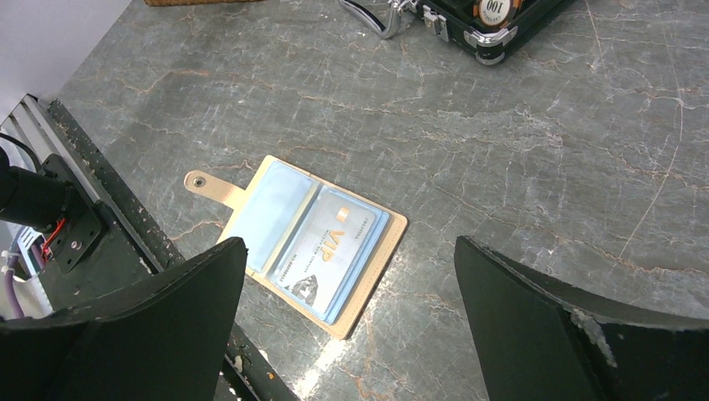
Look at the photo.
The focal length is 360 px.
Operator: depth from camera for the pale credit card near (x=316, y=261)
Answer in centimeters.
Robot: The camera is 28.8cm from the pale credit card near (x=316, y=261).
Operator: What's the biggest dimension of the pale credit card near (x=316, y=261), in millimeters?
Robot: I'd put the pale credit card near (x=316, y=261) at 87mm.
